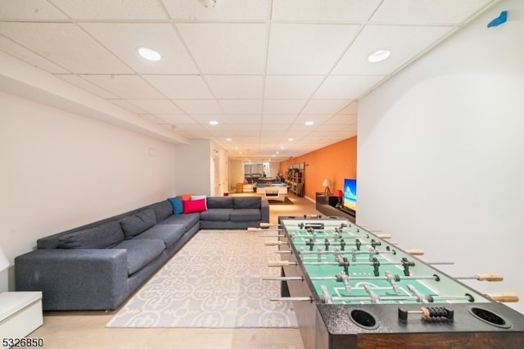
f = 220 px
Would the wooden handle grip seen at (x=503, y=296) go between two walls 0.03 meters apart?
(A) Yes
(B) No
(B) No

